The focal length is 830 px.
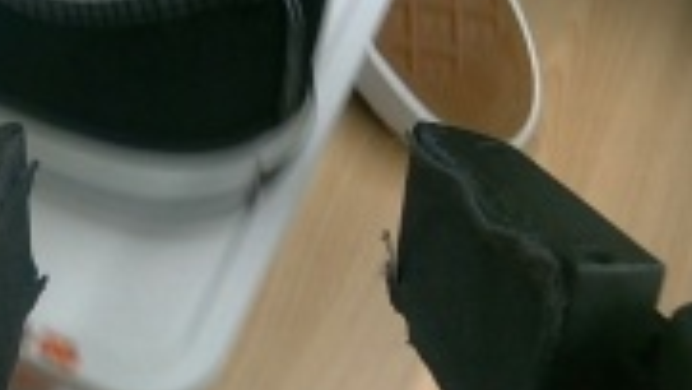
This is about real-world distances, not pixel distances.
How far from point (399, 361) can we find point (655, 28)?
27.2cm

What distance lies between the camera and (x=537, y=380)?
3.31 inches

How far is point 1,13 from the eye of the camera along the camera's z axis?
17.8cm

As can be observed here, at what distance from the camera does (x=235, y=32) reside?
19.0 cm

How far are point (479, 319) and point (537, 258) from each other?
0.013 metres

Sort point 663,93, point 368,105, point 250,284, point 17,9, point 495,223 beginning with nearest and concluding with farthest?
point 495,223 → point 17,9 → point 250,284 → point 368,105 → point 663,93

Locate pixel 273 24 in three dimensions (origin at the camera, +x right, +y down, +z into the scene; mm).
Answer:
(-17, -39, 194)

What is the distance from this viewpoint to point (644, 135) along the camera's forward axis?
496mm

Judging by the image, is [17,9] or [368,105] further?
[368,105]

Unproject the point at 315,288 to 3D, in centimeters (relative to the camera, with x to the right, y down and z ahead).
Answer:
(-1.6, 4.4, 39.7)

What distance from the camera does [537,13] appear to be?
518 mm

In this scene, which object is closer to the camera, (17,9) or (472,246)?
(472,246)

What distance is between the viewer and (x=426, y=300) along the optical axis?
105 millimetres

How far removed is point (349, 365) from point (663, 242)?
18.3cm

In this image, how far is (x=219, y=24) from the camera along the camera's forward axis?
0.188 meters

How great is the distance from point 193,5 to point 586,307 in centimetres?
12.9

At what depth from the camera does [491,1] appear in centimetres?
44.1

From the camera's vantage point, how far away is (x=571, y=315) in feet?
0.266

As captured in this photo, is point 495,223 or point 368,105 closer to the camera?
point 495,223

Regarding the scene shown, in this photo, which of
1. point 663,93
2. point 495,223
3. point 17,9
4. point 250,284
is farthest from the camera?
point 663,93

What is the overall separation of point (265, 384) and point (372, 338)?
56 mm

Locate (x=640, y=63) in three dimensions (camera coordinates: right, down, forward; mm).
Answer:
(162, -75, 521)

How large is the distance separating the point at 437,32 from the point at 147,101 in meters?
0.259
